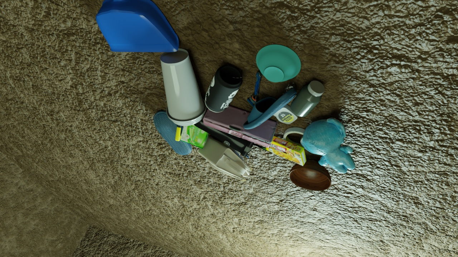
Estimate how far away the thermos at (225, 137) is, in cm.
111.9
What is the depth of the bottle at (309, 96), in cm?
90.0
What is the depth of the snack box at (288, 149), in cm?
110.8
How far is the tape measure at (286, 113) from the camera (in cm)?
101.3
